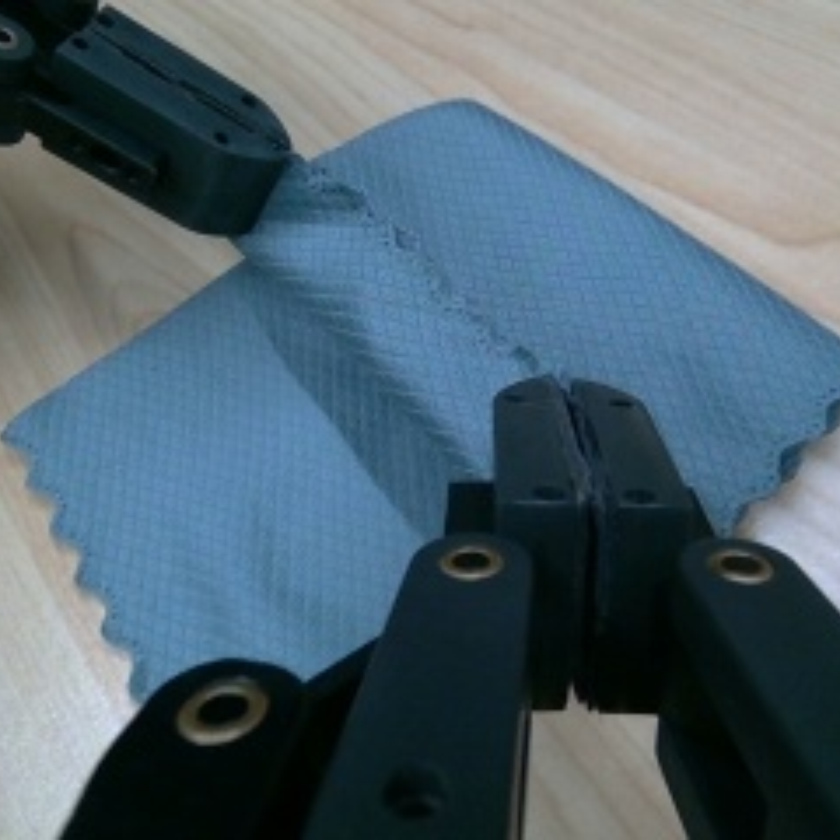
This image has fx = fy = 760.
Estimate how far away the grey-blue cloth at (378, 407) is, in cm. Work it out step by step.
Actual size ~ 14.1 cm
Endpoints: (76, 547), (711, 254)
Apparent size = sqrt((711 - 76)**2 + (547 - 254)**2) = 699 px
Depth = focal length * actual size / apparent size = 760 * 14.1 / 699 = 15.3 cm
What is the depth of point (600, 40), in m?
0.221
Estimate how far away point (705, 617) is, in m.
0.064
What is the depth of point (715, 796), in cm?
6.5
